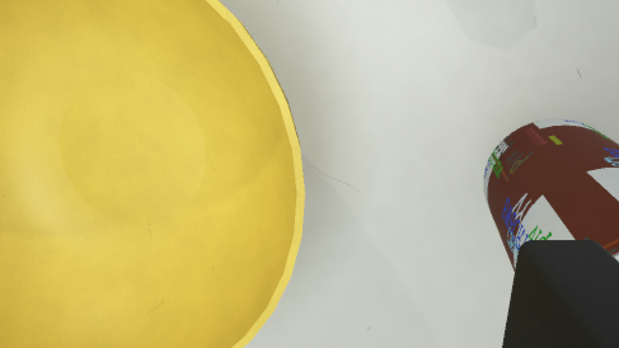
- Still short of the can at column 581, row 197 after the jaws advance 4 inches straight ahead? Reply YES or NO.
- NO.
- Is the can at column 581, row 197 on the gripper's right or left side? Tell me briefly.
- Right!
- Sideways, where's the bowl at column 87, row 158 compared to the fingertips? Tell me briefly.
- Roughly 3.1 inches left.
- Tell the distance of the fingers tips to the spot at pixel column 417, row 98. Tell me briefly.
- About 7.6 inches from the spot at pixel column 417, row 98.
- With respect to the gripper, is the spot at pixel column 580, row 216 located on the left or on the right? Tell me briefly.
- Right, as far as I can tell.
